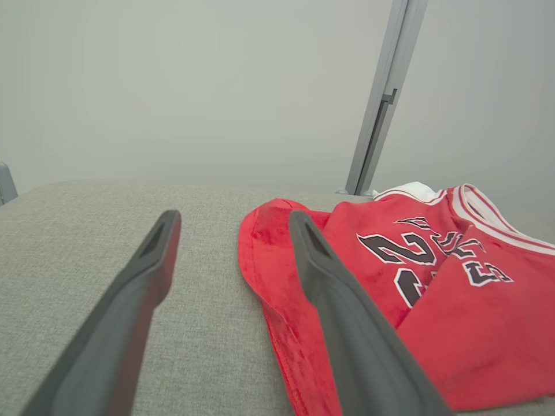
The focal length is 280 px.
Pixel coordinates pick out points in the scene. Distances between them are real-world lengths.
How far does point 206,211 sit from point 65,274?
17.0 centimetres

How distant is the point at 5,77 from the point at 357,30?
824mm

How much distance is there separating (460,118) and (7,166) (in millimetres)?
1193

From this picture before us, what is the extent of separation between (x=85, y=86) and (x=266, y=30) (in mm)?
442

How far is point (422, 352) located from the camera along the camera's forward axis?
194 millimetres

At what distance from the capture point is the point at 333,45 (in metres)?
0.60

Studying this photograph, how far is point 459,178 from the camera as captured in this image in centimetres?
77.8

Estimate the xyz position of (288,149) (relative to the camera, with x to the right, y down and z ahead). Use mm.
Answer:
(27, -146, 713)

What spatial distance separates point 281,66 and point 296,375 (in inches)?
23.85

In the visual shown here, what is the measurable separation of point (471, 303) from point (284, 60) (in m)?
0.56

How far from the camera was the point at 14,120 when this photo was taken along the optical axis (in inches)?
24.96

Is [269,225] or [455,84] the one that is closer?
[269,225]

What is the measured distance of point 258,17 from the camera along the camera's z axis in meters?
0.57

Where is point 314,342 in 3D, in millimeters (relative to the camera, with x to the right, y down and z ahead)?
(24, 89, 193)

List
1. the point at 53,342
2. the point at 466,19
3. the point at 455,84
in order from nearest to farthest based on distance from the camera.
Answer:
the point at 53,342, the point at 466,19, the point at 455,84

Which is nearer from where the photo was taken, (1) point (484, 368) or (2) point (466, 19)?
(1) point (484, 368)

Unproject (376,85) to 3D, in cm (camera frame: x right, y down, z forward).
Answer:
(22.0, -27.6, 65.4)

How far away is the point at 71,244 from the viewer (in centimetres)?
27.6

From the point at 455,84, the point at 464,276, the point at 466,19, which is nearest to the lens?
the point at 464,276

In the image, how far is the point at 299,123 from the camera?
0.68m

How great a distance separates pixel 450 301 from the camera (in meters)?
0.24

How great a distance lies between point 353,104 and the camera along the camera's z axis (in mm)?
670

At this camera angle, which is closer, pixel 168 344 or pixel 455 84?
pixel 168 344
